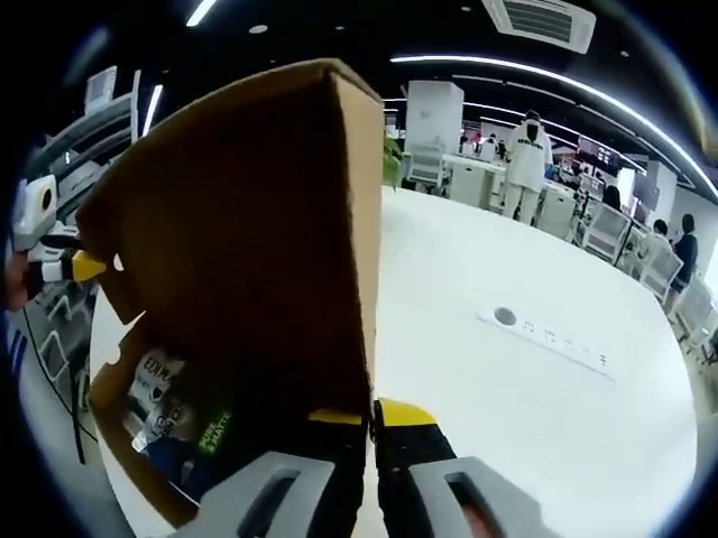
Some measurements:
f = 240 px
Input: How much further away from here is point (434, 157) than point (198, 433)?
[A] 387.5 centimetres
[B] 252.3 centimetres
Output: B
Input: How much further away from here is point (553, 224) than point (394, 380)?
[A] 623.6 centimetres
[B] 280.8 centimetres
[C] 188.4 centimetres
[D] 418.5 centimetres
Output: C
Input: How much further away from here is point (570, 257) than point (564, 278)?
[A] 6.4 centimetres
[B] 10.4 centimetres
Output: B
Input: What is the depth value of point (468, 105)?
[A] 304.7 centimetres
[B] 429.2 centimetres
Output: B
